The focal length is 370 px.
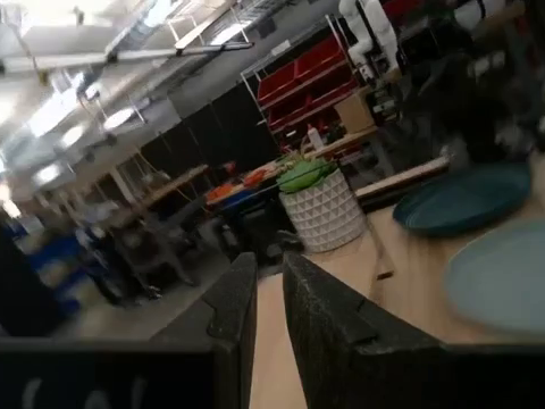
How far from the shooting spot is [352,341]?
0.060 meters

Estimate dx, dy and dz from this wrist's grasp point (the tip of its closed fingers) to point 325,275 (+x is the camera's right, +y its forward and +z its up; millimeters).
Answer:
(11, -21, 3)

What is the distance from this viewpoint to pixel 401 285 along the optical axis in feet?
1.572

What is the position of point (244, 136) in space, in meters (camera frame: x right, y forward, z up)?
(-0.342, 4.412, 0.810)

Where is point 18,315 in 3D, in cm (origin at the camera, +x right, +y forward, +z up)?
(-259.3, 351.6, -113.2)

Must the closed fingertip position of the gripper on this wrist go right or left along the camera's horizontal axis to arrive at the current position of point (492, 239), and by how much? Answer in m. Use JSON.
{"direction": "right", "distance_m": 0.263}

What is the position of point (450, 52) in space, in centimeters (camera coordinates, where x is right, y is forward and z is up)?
(22.9, 49.6, 19.7)

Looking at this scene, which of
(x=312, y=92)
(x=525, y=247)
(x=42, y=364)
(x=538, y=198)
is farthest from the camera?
(x=312, y=92)

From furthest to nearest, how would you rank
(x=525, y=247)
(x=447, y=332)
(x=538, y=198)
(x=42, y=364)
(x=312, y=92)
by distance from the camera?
(x=312, y=92) > (x=538, y=198) > (x=525, y=247) > (x=447, y=332) > (x=42, y=364)

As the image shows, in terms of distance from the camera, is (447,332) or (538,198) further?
(538,198)

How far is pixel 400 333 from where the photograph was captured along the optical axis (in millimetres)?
63

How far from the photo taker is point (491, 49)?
19.11 inches

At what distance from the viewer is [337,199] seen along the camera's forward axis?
0.679 meters

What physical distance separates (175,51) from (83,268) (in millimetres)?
2914

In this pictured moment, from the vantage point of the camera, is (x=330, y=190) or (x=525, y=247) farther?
(x=330, y=190)

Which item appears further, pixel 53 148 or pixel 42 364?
pixel 53 148

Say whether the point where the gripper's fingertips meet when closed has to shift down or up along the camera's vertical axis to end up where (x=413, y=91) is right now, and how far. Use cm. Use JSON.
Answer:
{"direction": "up", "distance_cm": 16.5}

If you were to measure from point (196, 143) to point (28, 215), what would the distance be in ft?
7.064

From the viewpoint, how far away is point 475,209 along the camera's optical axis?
1.832 feet

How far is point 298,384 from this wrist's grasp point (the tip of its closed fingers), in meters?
0.251

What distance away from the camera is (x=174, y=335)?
0.195 feet

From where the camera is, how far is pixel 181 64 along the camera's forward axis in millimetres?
4884

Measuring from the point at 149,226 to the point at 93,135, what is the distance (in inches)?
63.40

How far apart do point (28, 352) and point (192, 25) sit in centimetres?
528.4

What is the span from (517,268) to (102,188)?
4.400 m

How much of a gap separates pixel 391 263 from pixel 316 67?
3547mm

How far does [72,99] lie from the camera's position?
4411 mm
